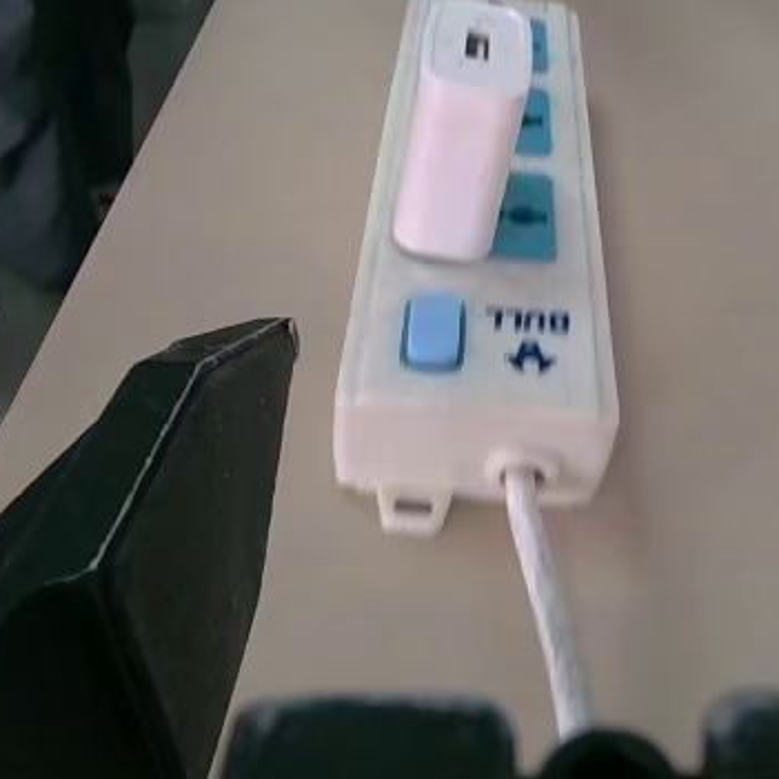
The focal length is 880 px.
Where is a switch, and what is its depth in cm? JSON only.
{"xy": [436, 334], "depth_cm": 18.1}
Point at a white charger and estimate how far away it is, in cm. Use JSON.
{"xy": [469, 129], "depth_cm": 17.8}
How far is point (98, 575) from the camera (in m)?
0.057
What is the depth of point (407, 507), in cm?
19.7
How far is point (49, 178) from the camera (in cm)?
83.3
